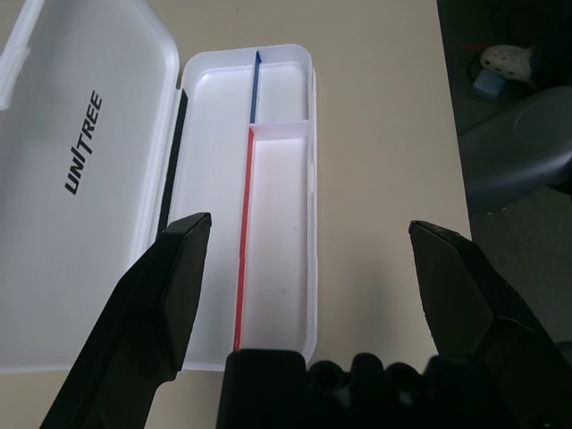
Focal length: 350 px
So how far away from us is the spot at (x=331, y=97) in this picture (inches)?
9.1 in.

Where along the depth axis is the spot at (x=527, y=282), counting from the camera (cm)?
The camera is 85.6 cm from the spot at (x=527, y=282).

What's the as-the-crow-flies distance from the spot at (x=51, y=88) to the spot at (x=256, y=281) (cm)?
They're about 12.7 cm apart.

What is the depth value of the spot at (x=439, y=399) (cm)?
It's roughly 5.9 cm from the lens.

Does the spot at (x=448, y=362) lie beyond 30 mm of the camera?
yes

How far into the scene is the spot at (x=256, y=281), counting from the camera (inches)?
That's 7.3 in.

